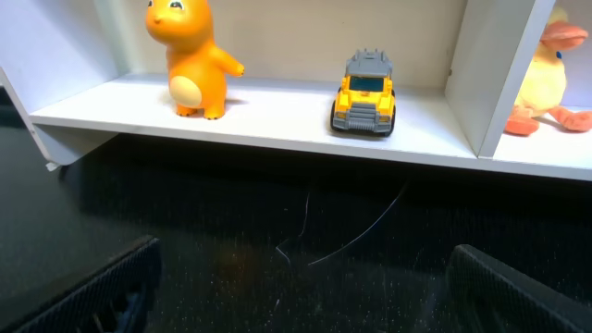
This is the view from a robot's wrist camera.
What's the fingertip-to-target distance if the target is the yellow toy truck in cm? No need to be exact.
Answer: 22
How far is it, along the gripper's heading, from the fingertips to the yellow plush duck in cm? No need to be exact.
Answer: 24
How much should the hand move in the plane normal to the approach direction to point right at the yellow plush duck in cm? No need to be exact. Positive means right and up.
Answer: +24, +0
